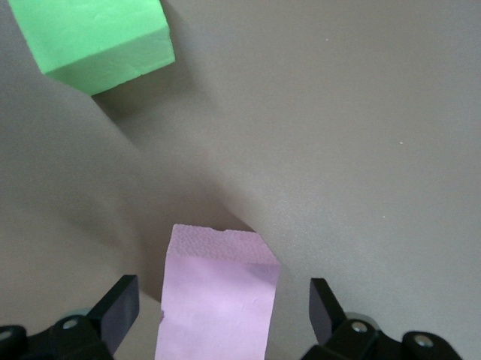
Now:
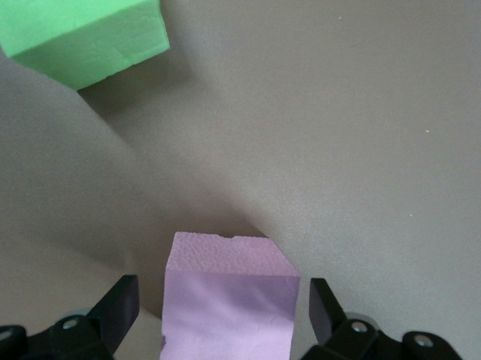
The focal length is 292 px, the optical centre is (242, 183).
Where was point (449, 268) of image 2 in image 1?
[416, 265]
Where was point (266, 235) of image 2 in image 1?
[254, 230]
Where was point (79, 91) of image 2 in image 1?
[93, 96]
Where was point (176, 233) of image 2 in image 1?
[175, 225]
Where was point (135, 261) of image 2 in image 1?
[137, 248]
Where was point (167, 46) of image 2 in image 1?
[173, 60]
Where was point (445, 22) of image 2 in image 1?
[420, 47]
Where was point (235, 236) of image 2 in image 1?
[227, 230]
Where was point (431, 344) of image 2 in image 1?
on the gripper
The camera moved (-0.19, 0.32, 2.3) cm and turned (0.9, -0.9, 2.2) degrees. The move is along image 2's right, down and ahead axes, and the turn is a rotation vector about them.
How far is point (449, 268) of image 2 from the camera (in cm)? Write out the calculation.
Same point in image 1: (416, 265)
Lens distortion: small
With the camera's turn undone = (416, 265) rotated by (-0.9, 0.9, -2.2) degrees = (426, 264)
Disparity in x = 426 - 449 = -23 px
Pixels from centre = 426 - 242 = 184 px
Depth = (focal length * move right - pixels from centre * move ahead) / disparity = (292 * (-0.19) - 184 * 2.3) / (-23) = (-55.48 - 423.2) / (-23) = -478.68 / (-23) = 20.8 cm
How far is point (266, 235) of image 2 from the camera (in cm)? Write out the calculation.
Same point in image 1: (254, 230)
Lens distortion: small
With the camera's turn undone = (254, 230) rotated by (-0.9, 0.9, -2.2) degrees = (261, 234)
Disparity in x = 261 - 266 = -5 px, too small to triangulate
Depth by eye: about 18.8 cm
